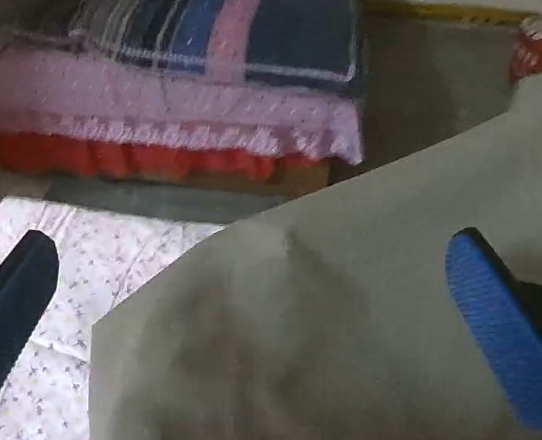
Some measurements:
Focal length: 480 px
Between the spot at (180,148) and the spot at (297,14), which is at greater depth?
The spot at (180,148).
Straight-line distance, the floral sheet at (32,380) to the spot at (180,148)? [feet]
3.3 feet.
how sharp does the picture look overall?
a bit soft and blurry
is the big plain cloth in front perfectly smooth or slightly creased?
slightly creased
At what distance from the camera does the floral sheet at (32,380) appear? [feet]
0.8 feet.
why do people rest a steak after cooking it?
so it keeps its juices
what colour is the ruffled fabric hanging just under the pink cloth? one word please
red
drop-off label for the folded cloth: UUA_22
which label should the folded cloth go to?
the folded cloth should go to UUA_22.
